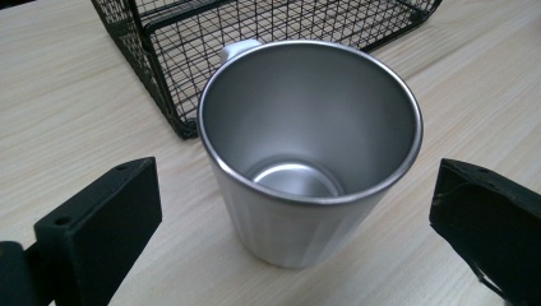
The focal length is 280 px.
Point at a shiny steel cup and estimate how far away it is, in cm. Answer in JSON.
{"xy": [310, 123], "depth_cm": 17.1}
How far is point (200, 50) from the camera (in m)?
0.29
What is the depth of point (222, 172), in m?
0.10
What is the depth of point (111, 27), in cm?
26.2
